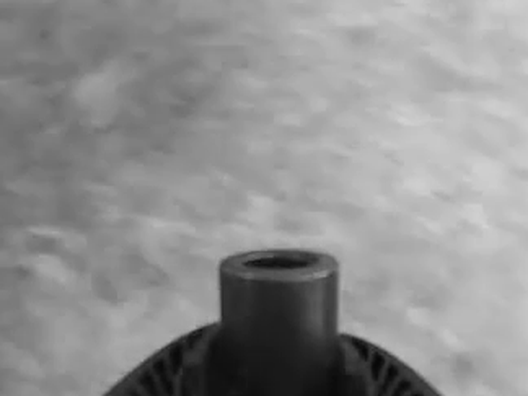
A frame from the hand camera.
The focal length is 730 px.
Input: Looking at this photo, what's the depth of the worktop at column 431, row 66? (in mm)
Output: Close to 210 mm.
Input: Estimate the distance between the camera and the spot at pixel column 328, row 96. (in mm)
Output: 212 mm from the camera.
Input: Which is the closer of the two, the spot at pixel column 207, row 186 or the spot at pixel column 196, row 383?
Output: It looks like the spot at pixel column 196, row 383 is nearer.
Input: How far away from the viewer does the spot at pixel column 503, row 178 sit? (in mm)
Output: Roughly 206 mm from the viewpoint.
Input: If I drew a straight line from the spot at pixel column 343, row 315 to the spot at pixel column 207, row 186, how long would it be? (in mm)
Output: Roughly 53 mm in a straight line.
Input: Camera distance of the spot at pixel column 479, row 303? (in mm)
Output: Depth: 203 mm.
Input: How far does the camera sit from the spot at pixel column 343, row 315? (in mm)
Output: 206 mm from the camera.
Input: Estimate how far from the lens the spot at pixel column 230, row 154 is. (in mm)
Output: I'd say 213 mm.
